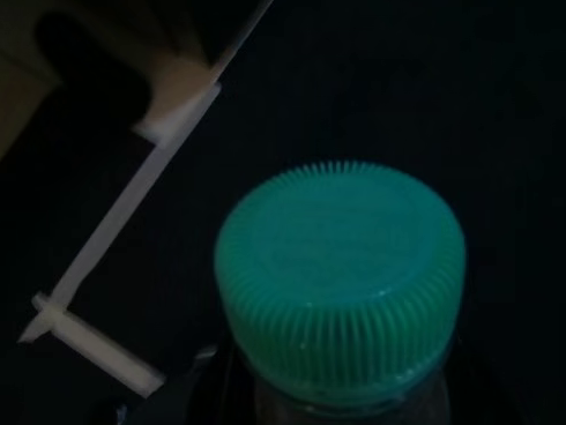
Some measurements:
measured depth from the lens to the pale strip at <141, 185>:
0.63 metres
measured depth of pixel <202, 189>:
0.63 metres
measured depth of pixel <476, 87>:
0.63 metres
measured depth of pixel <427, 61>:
0.64 metres
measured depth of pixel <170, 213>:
0.62 metres
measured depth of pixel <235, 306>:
0.07 metres
